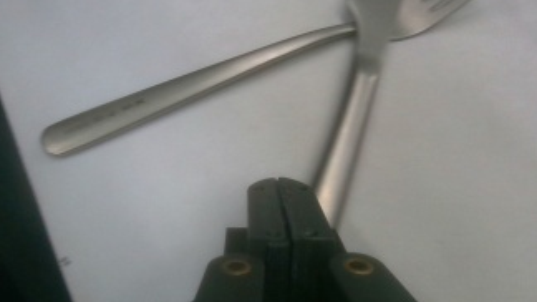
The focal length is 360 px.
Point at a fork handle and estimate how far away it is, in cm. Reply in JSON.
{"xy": [199, 87], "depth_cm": 13.4}
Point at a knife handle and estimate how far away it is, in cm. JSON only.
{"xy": [348, 133], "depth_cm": 13.0}
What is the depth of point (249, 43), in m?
0.14
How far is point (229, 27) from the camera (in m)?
0.15
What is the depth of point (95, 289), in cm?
11.1
